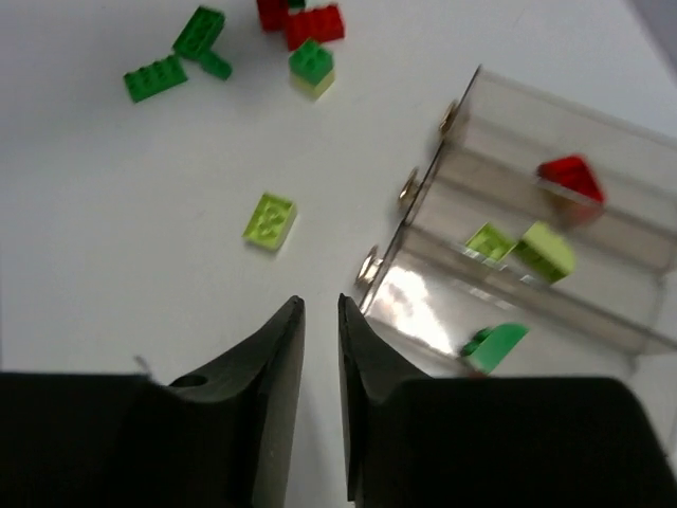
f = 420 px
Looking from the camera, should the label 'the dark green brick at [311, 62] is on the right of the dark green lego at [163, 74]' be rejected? no
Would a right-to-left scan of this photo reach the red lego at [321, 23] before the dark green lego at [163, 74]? yes
